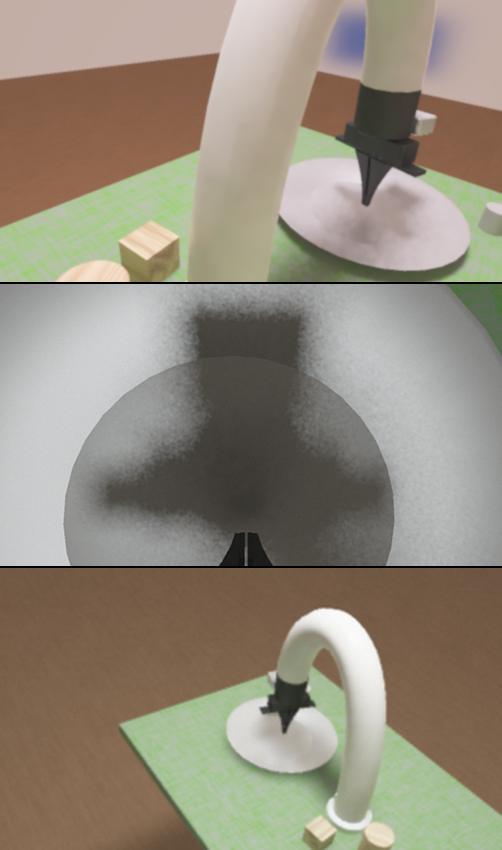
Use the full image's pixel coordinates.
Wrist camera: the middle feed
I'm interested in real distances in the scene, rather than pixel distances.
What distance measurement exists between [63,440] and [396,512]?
152 millimetres

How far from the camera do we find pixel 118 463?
0.371ft

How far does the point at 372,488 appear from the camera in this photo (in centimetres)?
12.0

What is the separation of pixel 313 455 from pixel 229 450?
0.038 meters

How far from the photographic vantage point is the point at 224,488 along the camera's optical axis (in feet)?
0.381

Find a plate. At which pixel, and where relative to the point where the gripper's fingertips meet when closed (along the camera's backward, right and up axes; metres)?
[247,425], offset (-0.009, 0.001, 0.047)

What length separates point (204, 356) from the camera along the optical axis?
0.113 metres

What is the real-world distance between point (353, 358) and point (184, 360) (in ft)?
0.242

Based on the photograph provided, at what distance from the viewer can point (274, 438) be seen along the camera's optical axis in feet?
0.381

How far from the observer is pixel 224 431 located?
0.115 meters

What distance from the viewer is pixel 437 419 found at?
11.2cm

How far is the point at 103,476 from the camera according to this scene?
0.113m

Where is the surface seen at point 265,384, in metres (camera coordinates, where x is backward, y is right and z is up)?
(-0.115, 0.007, 0.018)

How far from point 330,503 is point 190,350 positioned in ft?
0.307

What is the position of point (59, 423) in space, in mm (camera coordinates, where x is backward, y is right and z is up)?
(-108, -81, 0)
